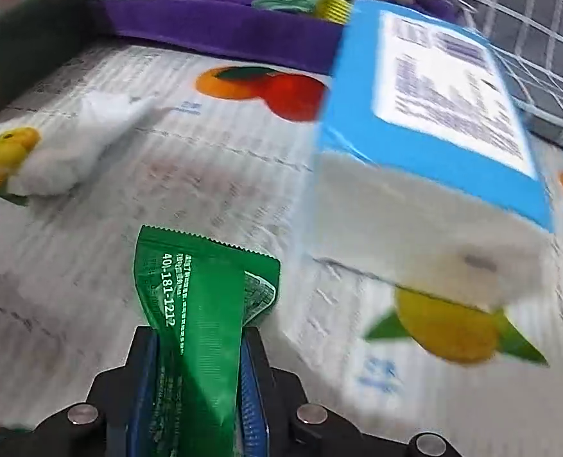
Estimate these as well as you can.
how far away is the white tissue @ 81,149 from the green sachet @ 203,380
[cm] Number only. 13
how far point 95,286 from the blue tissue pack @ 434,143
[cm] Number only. 13
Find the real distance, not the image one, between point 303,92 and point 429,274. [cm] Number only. 14
